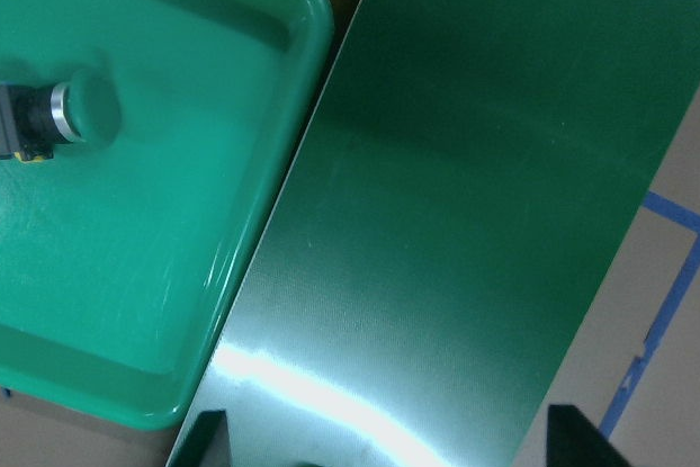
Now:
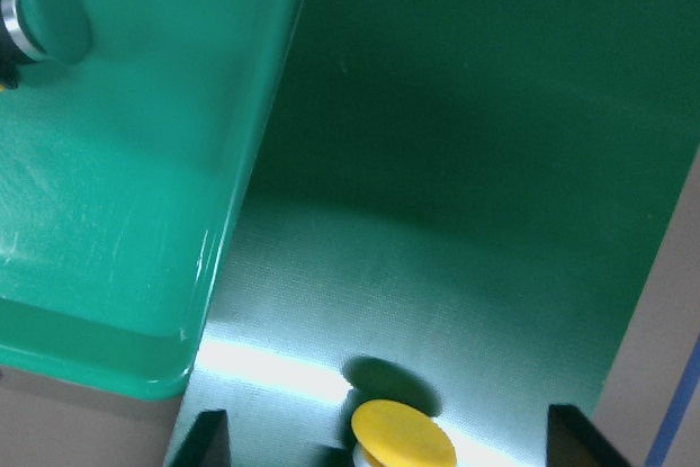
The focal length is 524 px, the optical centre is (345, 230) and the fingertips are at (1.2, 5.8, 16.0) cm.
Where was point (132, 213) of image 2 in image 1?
[141, 267]
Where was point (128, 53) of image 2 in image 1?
[151, 136]
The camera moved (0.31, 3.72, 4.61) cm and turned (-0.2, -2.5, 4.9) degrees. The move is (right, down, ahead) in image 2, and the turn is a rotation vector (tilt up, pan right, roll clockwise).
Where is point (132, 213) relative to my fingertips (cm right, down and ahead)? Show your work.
Match in image 1: (141, 267)
Lens distortion: small
Without the rotation = (141, 267) rotated by (0.2, 2.5, -4.9) degrees = (171, 281)
Disparity in y = 281 − 213 = 68 px
Pixels from centre = 281 − 230 = 51 px
Depth = (focal length × move down − pixels from centre × move ahead) / disparity = (524 × 3.72 − 51 × 4.61) / 68 = (1949.28 − 235.11) / 68 = 1714.17 / 68 = 25.2 cm
Right of the camera = (x − centre x) × depth / focal length = (132 − 345) × 25.2 / 524 = -10.2 cm
Down from the camera = (y − centre y) × depth / focal length = (213 − 230) × 25.2 / 524 = -0.8 cm
From the fingertips = (right, down, depth) − fingertips = (-10.2, -0.8, 25.2) − (1.2, 5.8, 16.0) = (-11.4, -6.6, 9.2) cm
Between the fingers? no
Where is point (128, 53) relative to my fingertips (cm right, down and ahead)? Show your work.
Match in image 1: (151, 136)
Lens distortion: small
Without the rotation = (151, 136) rotated by (0.2, 2.5, -4.9) degrees = (169, 151)
Disparity in y = 151 − 53 = 98 px
Pixels from centre = 151 − 230 = -79 px
Depth = (focal length × move down − pixels from centre × move ahead) / disparity = (524 × 3.72 − (-79) × 4.61) / 98 = (1949.28 − (-364.19)) / 98 = 2313.47 / 98 = 23.6 cm
Right of the camera = (x − centre x) × depth / focal length = (128 − 345) × 23.6 / 524 = -9.8 cm
Down from the camera = (y − centre y) × depth / focal length = (53 − 230) × 23.6 / 524 = -8.0 cm
From the fingertips = (right, down, depth) − fingertips = (-9.8, -8.0, 23.6) − (1.2, 5.8, 16.0) = (-11.0, -13.8, 7.6) cm
Between the fingers? no
